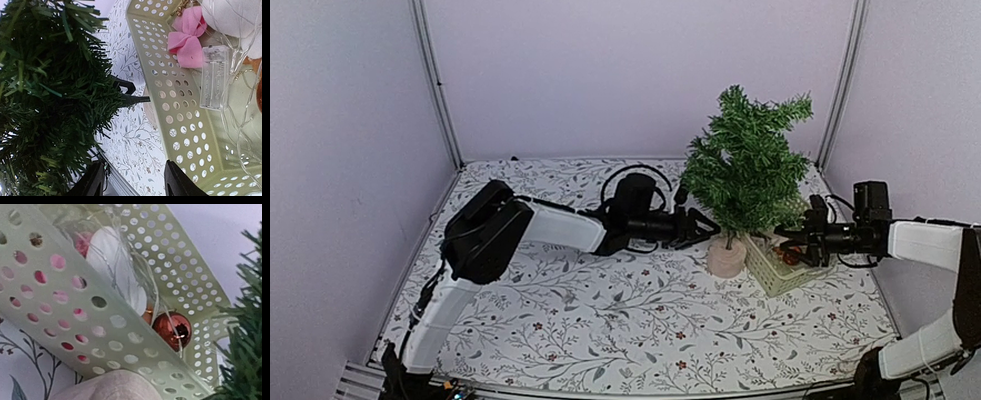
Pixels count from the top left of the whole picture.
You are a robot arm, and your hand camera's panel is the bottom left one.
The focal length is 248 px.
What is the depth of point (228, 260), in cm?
48.9
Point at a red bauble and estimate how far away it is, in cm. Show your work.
Location: (172, 329)
Edge pixels: (161, 314), (188, 342)
Size in the image = √((188 − 161)² + (342 − 314)²) = 39 px
Physical size ≈ 4.4 cm
Depth = focal length × physical size ÷ size in the image = 248 × 4.4 ÷ 39 = 28.0 cm
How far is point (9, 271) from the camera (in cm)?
11.0
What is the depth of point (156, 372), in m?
0.17
